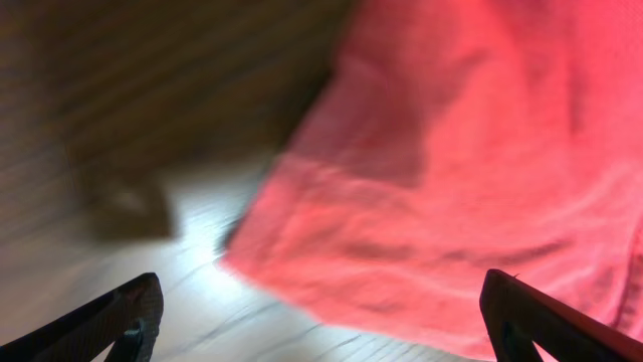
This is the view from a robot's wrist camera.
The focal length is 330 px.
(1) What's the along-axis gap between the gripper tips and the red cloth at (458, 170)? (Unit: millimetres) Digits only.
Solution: 49
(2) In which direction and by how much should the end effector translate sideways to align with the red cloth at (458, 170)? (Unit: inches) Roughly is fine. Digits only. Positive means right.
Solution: 2
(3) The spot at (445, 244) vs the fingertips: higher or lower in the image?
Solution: higher
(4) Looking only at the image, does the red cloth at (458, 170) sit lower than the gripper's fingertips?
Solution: no
